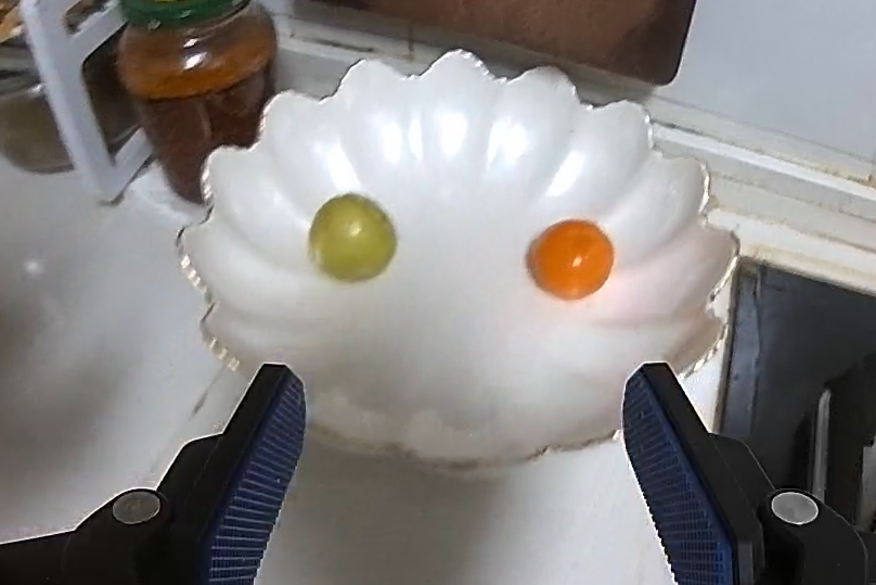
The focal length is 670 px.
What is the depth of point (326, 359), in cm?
32.9
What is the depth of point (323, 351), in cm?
33.3
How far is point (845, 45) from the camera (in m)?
0.35
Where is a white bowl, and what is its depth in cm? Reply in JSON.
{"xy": [455, 144], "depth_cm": 43.8}
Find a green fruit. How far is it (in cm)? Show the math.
Position in the image: (352, 239)
Edge pixels: (319, 208), (382, 271)
Apparent span = √((382 - 319)² + (271 - 208)²) = 89 px
Real span ≈ 4.7 cm
Depth = focal length × real span / apparent span = 670 × 4.7 / 89 = 35.4 cm
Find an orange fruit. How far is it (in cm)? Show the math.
Position in the image: (569, 258)
Edge pixels: (542, 290), (602, 229)
Apparent span = √((602 - 542)² + (290 - 229)²) = 86 px
Real span ≈ 4.6 cm
Depth = focal length × real span / apparent span = 670 × 4.6 / 86 = 35.8 cm
